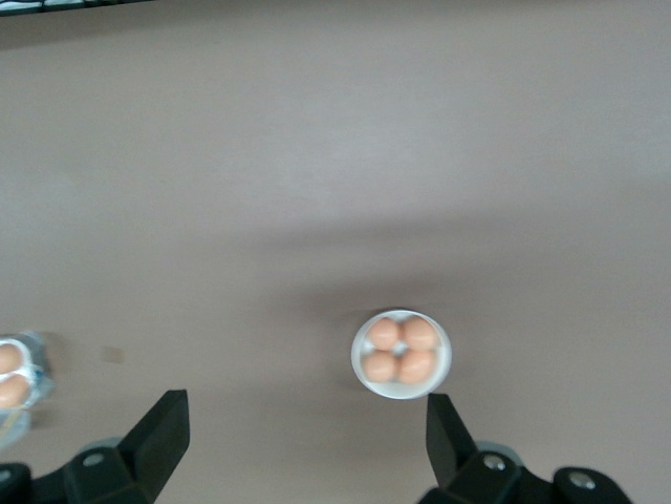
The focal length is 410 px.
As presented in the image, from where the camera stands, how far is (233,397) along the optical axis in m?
0.584

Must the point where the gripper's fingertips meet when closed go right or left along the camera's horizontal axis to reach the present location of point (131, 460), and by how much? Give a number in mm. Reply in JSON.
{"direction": "left", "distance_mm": 47}

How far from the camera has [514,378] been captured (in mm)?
563

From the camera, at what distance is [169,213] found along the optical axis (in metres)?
0.547

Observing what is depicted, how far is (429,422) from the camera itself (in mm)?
145

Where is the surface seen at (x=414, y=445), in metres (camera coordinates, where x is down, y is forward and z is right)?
(0.277, 0.584, 0.111)

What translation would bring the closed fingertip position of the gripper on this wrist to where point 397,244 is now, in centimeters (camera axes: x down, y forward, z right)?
(-7.2, 37.7, 9.0)

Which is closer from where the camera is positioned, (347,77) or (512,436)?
(347,77)

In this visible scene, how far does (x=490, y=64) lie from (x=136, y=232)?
0.512m

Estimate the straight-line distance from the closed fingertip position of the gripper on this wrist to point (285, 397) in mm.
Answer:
446

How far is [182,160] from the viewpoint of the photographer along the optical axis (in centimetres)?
53.5

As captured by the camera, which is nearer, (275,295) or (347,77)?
(347,77)

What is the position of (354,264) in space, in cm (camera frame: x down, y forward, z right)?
(1.4, 54.7, 2.3)

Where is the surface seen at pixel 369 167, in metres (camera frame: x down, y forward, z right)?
(-0.112, 0.528, 0.041)

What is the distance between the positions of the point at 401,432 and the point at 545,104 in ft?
1.581

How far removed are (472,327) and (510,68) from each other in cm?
33.6

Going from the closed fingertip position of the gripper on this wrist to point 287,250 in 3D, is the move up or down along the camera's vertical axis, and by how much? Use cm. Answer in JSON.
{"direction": "up", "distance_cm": 6.4}

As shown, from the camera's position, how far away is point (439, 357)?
530 mm

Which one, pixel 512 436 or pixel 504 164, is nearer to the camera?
pixel 504 164

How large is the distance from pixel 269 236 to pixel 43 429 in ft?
1.499

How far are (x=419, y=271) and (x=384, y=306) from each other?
67 millimetres

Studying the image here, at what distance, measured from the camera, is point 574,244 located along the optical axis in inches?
20.94

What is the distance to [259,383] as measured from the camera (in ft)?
1.899

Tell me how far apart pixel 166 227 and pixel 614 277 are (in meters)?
0.607

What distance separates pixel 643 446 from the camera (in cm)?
56.8
